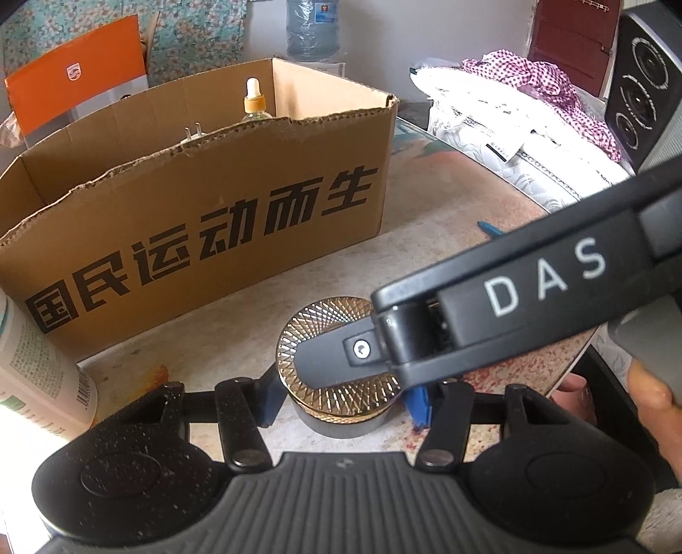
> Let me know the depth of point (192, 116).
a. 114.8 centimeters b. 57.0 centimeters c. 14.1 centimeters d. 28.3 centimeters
d.
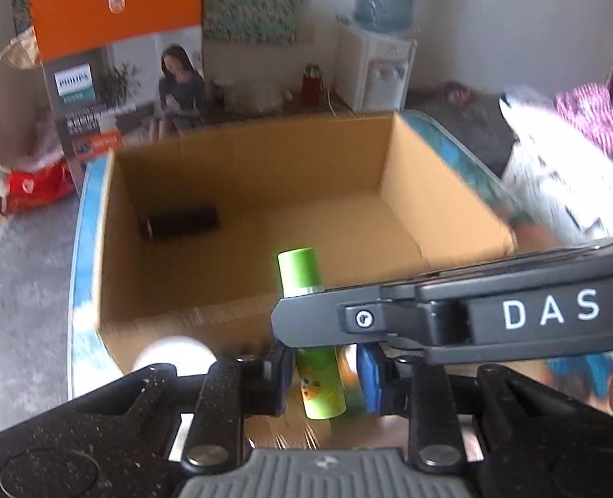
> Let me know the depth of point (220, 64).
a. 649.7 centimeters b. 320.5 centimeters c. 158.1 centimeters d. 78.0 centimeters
c.
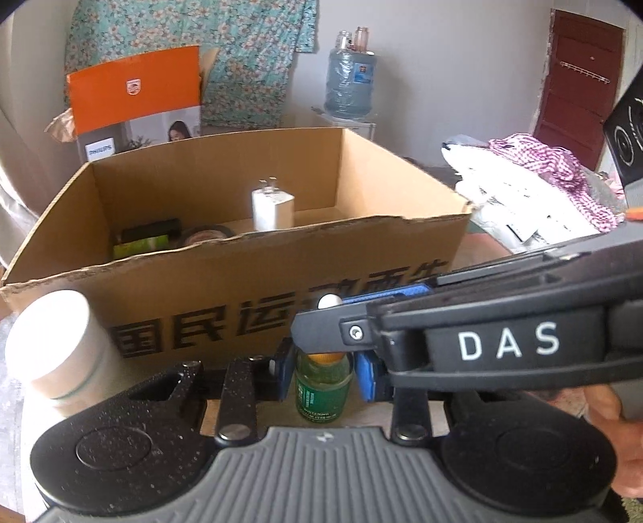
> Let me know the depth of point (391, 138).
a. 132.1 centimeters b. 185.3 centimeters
b.
